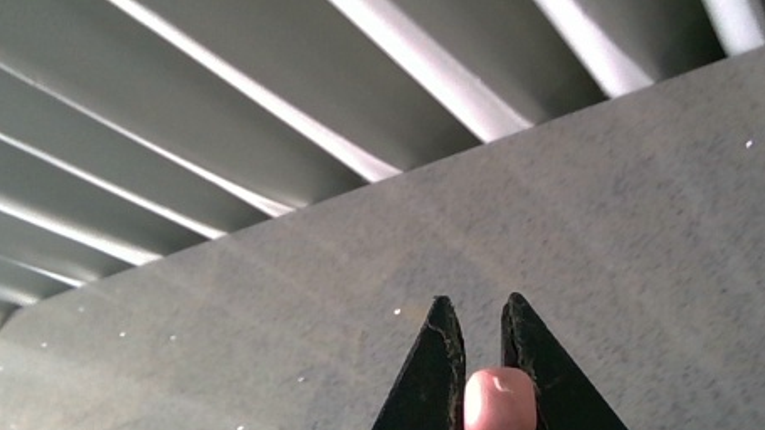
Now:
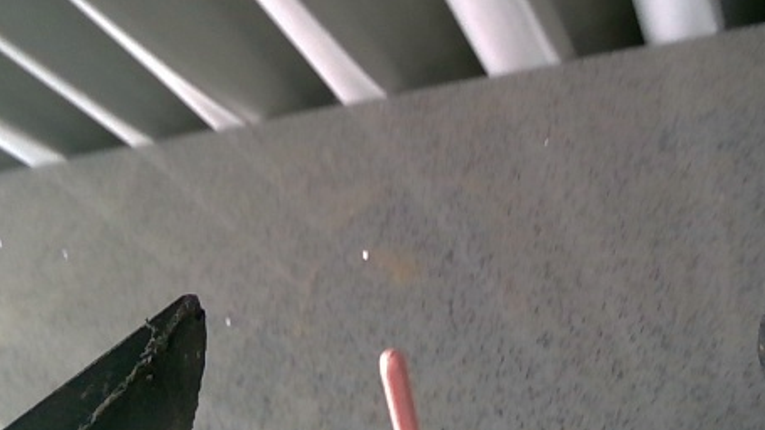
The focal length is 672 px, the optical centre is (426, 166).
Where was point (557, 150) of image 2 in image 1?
[535, 204]
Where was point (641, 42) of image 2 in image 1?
[599, 99]
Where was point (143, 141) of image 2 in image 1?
[220, 235]
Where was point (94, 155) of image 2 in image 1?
[185, 251]
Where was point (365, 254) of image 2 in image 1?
[397, 310]
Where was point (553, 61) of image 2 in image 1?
[528, 126]
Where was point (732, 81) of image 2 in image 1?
[666, 126]
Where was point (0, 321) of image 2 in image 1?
[132, 399]
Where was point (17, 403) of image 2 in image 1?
out of view
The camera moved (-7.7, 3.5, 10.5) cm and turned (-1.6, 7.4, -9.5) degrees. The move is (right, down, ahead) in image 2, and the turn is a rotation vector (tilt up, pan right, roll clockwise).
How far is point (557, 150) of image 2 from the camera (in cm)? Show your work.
In image 1: (535, 204)
Lens distortion: small
With the camera's turn undone = (535, 204) rotated by (1.6, -7.4, 9.5) degrees = (441, 195)
Shift in x = 441 − 557 = -116 px
Pixels from centre = 441 − 426 = 15 px
Depth = (focal length × move right − pixels from centre × move ahead) ÷ shift = (672 × (-7.7) − 15 × 10.5) ÷ (-116) = (-5174.4 − 157.5) ÷ (-116) = -5331.9 ÷ (-116) = 46.0 cm
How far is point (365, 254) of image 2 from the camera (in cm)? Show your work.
In image 1: (397, 310)
Lens distortion: small
With the camera's turn undone = (397, 310) rotated by (1.6, -7.4, 9.5) degrees = (288, 279)
Shift in x = 288 − 365 = -77 px
Pixels from centre = 288 − 426 = -138 px
Depth = (focal length × move right − pixels from centre × move ahead) ÷ shift = (672 × (-7.7) − (-138) × 10.5) ÷ (-77) = (-5174.4 − (-1449)) ÷ (-77) = -3725.4 ÷ (-77) = 48.4 cm
